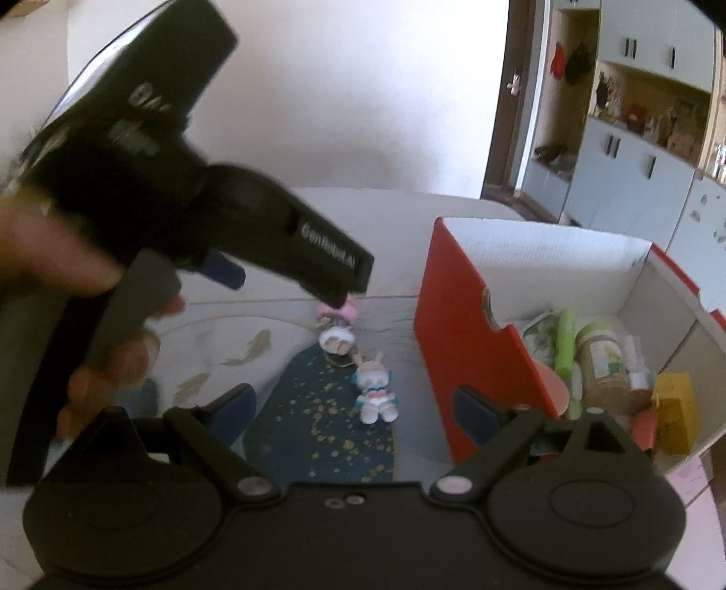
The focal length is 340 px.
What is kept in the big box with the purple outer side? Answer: The box's outer side is red, not purple; it holds assorted small items.
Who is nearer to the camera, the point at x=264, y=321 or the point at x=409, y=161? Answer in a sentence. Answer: The point at x=264, y=321 is closer.
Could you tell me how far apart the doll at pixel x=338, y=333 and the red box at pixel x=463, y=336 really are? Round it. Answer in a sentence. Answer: I get 4 inches.
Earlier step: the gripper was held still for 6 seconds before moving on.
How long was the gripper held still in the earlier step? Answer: It was held still for 6 seconds.
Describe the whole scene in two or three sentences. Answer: A hand holds a black gripper device over a table where two small figurines sit near a dark speckled patch. To the right is an open box with assorted items inside, and white cabinets and shelves stand in the background.
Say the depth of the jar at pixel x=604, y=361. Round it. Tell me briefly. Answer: Depth: 8 inches.
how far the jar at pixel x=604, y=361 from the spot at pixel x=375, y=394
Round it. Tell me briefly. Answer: Roughly 7 inches in a straight line.
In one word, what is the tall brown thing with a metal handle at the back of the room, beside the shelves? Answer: Door
